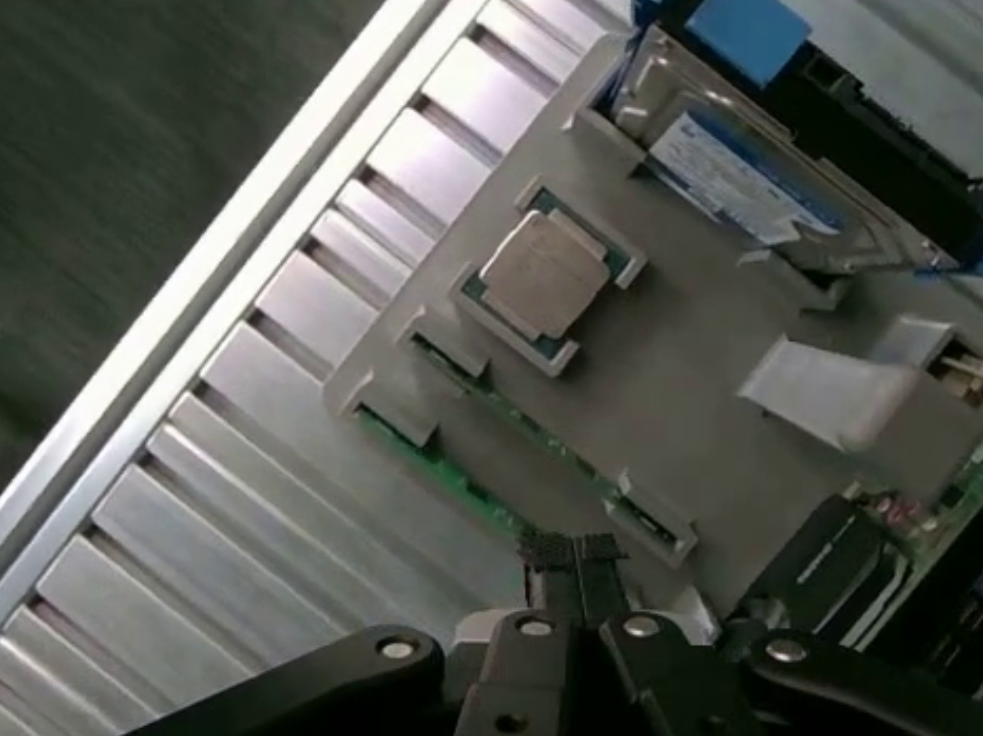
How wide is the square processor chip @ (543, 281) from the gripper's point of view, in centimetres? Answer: 4.4 cm
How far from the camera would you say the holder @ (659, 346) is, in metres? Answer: 0.356 m
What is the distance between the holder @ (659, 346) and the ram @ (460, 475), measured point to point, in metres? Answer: 0.100 m
